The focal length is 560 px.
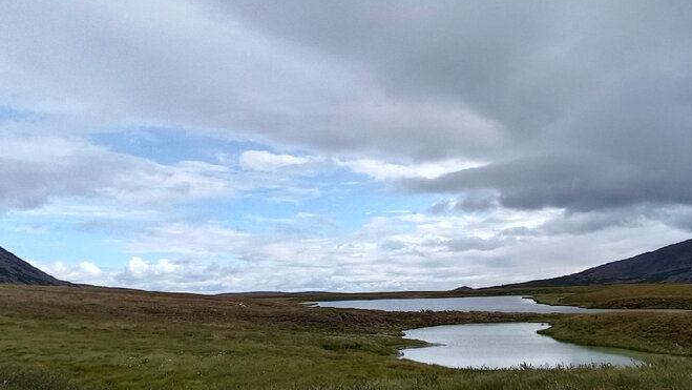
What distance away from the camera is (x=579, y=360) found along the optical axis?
128ft

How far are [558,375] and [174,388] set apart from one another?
17.0m

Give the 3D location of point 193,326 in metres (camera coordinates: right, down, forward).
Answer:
(-14.00, 12.71, 54.93)

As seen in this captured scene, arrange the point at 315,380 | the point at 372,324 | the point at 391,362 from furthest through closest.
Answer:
1. the point at 372,324
2. the point at 391,362
3. the point at 315,380

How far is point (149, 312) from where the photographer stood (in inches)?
2593

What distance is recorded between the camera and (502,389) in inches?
753

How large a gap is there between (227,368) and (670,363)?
24606 millimetres

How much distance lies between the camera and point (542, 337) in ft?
196

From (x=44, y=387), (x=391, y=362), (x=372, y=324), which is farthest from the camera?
(x=372, y=324)

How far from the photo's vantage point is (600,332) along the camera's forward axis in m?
55.1

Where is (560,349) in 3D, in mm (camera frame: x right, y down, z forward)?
(19834, 14289, 48178)

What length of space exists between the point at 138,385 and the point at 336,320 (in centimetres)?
5070

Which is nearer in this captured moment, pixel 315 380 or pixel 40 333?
pixel 315 380

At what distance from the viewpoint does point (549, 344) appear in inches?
2092

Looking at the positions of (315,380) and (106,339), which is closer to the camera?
(315,380)

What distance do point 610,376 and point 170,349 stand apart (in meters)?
29.1

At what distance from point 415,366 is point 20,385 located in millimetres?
23237

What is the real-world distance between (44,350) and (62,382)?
13.5 metres

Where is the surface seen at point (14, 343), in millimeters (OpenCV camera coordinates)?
(-19908, 9295, 37033)

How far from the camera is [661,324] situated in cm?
5116

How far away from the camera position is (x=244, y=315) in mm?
74604

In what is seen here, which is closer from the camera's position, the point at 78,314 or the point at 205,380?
the point at 205,380

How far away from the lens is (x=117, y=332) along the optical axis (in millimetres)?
46654
